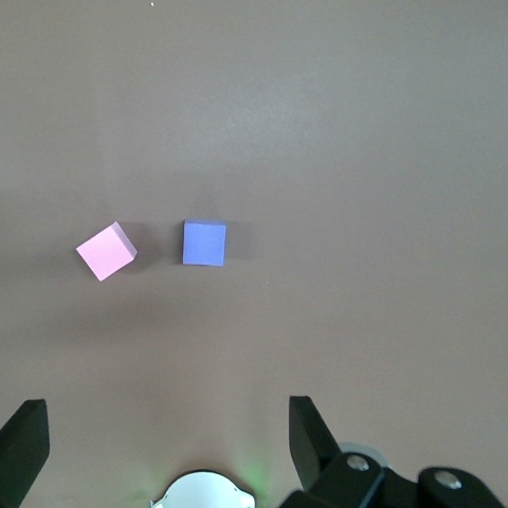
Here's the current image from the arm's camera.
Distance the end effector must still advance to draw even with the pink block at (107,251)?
About 43.3 centimetres, forward only.
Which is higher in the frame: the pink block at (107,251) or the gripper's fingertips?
The pink block at (107,251) is higher in the frame.
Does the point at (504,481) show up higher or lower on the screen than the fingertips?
The point at (504,481) is lower in the shot.
